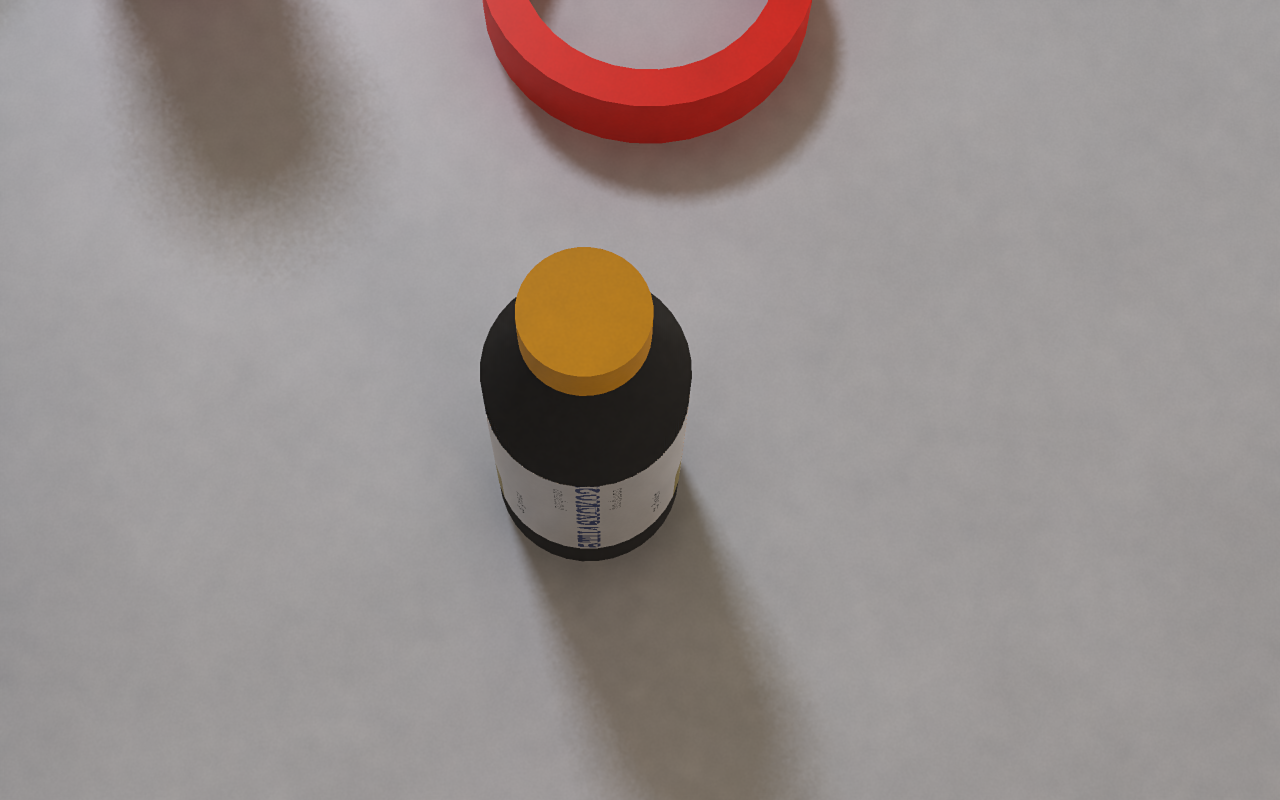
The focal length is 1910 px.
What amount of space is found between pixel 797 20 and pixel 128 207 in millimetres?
202

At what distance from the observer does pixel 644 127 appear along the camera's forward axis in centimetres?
55.4

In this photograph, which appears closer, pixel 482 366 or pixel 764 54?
pixel 482 366

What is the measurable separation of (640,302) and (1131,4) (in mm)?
247

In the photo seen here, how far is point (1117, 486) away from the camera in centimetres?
53.3

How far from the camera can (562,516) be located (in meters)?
0.481

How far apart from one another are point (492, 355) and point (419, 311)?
11.0 centimetres

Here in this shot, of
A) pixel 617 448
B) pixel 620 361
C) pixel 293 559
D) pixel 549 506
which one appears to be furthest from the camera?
pixel 293 559

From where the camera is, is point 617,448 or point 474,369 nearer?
point 617,448

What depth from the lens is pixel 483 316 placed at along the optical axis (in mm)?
546

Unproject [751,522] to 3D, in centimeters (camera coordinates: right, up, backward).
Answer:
(3.1, -3.4, -52.8)

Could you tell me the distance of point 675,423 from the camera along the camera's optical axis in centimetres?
44.4

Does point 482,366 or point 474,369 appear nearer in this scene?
point 482,366

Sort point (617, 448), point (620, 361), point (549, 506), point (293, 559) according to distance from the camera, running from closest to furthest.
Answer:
point (620, 361) → point (617, 448) → point (549, 506) → point (293, 559)

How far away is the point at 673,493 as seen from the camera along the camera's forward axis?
1.683 ft

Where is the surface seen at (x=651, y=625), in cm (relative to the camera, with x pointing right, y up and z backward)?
(0.3, -6.1, -51.9)

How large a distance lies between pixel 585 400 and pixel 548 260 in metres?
0.032

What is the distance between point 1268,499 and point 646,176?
19.9 centimetres

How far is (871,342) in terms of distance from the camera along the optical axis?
0.546 metres

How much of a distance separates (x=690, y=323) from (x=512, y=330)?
0.398ft

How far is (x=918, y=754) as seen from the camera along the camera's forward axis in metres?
0.509

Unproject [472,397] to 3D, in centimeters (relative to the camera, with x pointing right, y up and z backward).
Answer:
(-4.7, 0.1, -53.9)

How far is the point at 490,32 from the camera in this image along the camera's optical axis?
0.568 m
